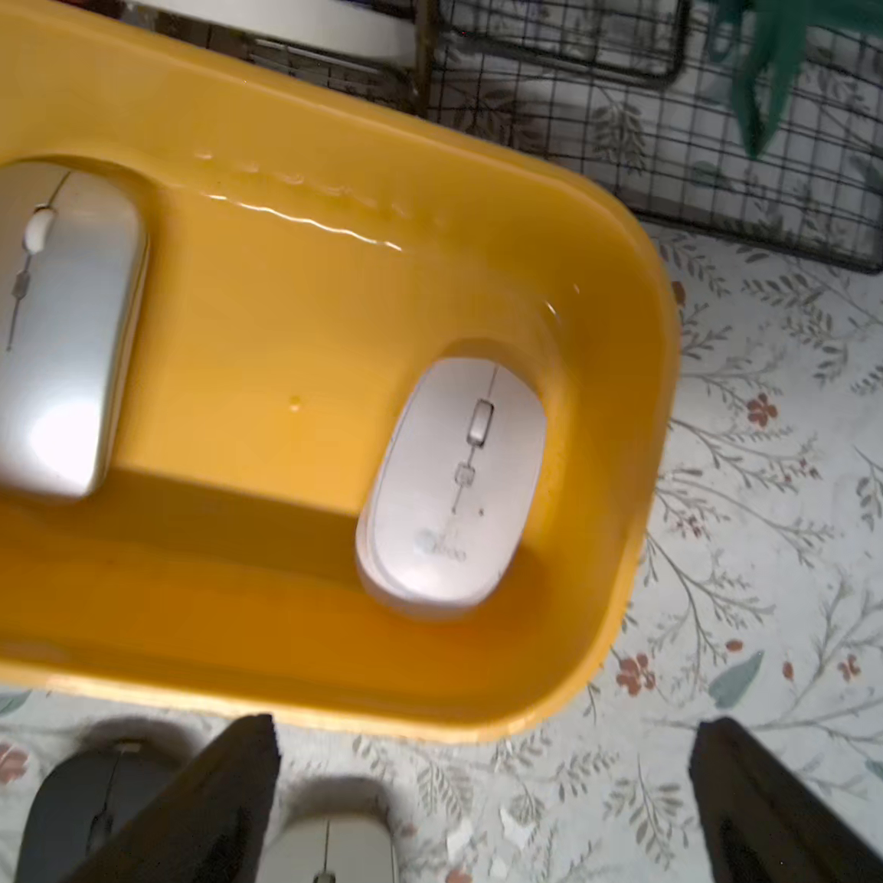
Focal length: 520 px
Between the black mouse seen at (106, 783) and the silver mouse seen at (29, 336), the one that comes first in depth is the silver mouse.
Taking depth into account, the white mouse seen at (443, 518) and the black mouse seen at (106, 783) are 16 centimeters apart.
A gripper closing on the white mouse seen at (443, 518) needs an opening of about 6 centimeters.
